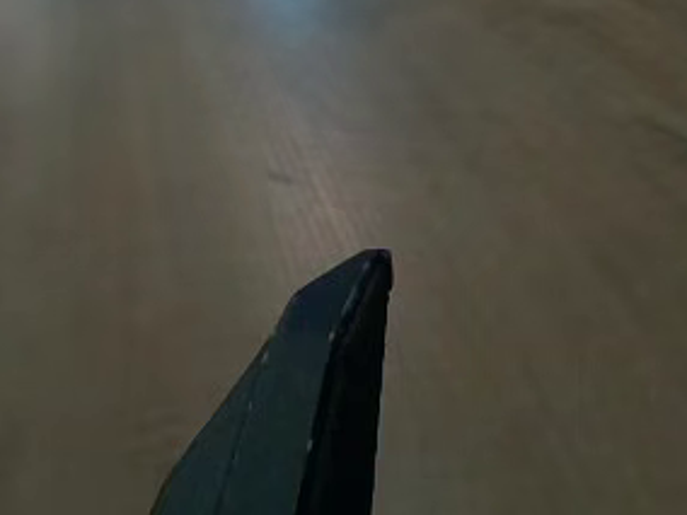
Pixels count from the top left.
how far apart the spot at pixel x=139, y=434 and the spot at pixel x=102, y=327
(Unit: centimetres) 4.8 cm
Can you tell me whether the spot at pixel x=102, y=327 or the spot at pixel x=492, y=460 is closer to the camera? the spot at pixel x=492, y=460
Distance of the spot at pixel x=139, y=434 from camera < 10 cm? nope
Of the two, the spot at pixel x=231, y=291 and the spot at pixel x=608, y=13, which is closest to the camera? the spot at pixel x=231, y=291
